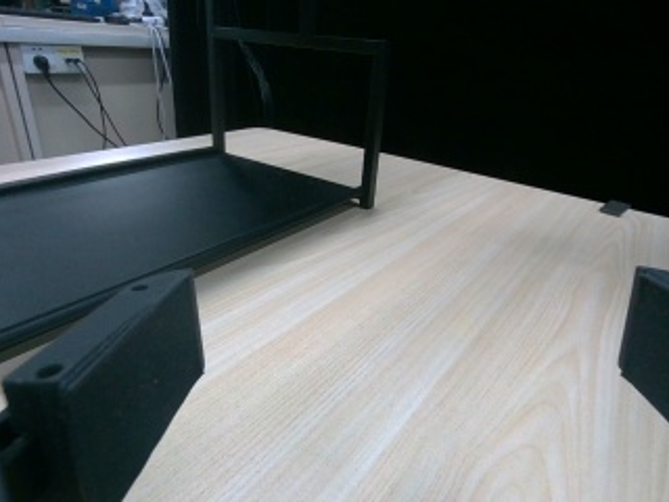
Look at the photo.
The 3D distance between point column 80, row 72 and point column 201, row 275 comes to 153.6 cm.
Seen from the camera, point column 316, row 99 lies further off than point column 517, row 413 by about 101.9 cm.
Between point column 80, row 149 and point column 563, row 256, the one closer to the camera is point column 563, row 256.
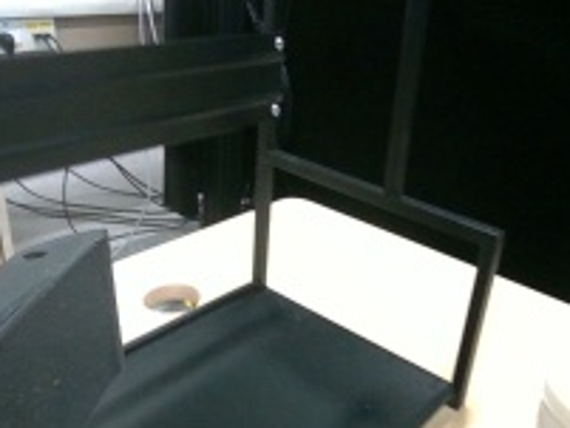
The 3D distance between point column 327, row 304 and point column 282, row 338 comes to 7.0 cm.
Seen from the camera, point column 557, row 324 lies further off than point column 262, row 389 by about 9.4 cm.
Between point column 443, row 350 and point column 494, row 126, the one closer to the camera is point column 443, row 350.
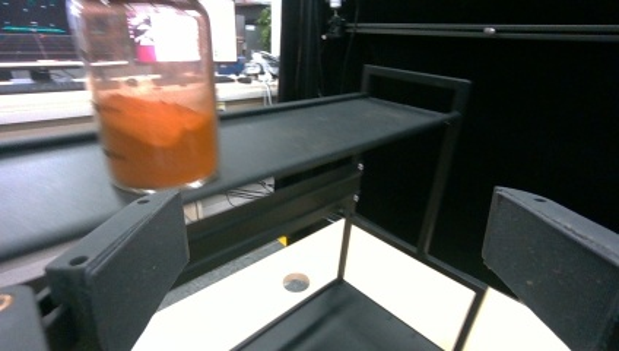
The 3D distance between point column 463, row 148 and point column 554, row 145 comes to 23.6 cm.
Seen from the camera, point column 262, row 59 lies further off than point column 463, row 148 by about 102.0 cm.
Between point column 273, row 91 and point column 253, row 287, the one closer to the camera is point column 253, row 287.
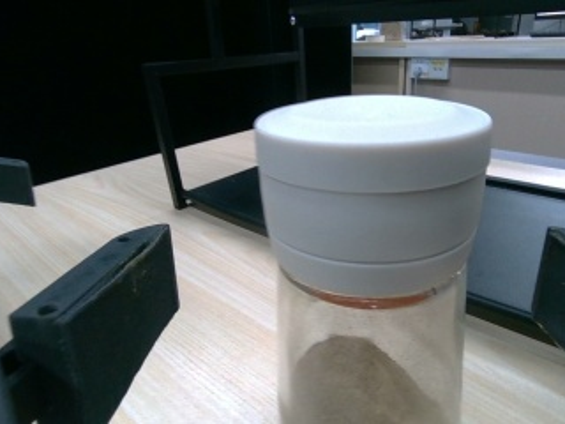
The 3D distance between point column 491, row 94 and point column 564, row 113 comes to 27.7 cm.
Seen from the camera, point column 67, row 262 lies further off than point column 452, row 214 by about 22.8 cm.
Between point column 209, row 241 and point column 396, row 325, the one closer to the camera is point column 396, row 325.
